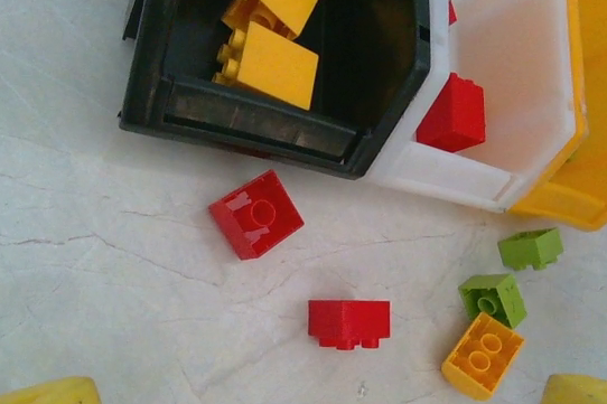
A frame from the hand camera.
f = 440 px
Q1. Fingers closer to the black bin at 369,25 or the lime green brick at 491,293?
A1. The black bin.

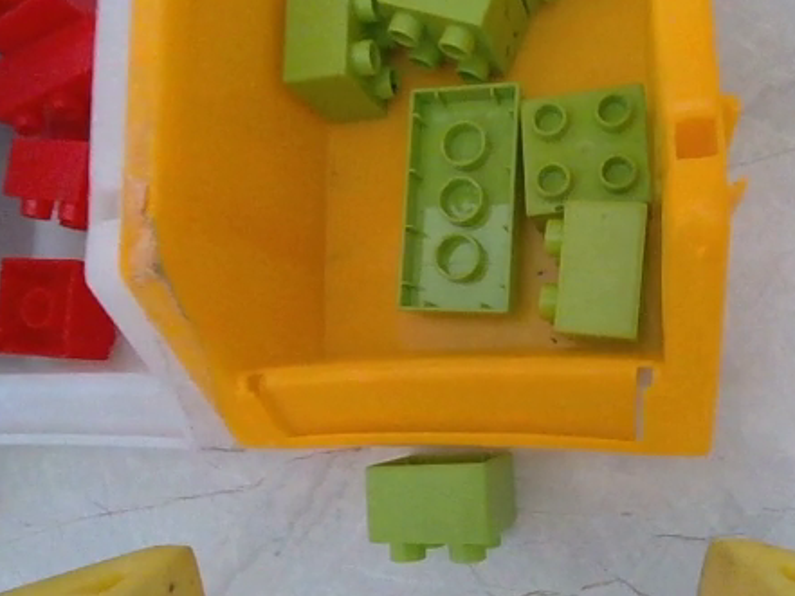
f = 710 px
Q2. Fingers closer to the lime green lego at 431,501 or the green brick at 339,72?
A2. The lime green lego.

